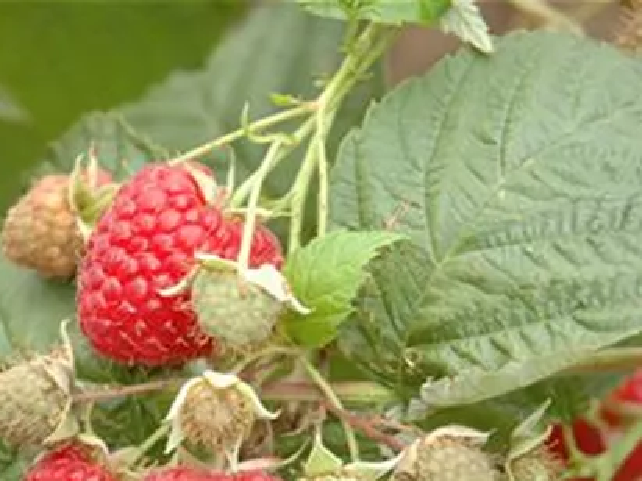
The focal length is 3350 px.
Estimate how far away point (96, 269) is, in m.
0.37
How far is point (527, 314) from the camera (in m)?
0.37
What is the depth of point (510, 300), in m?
0.38
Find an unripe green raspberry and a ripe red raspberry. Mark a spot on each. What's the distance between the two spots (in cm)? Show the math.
Unripe green raspberry: pixel (50, 222), depth ≈ 39.5 cm
Ripe red raspberry: pixel (155, 266), depth ≈ 36.5 cm
Gap across the image ≈ 1.4 cm
Depth gap = 39.5 - 36.5 = 3.0 cm
Total distance = √(gap across the image² + depth gap²) = √(1.4² + 3.0²) = 3.3 cm
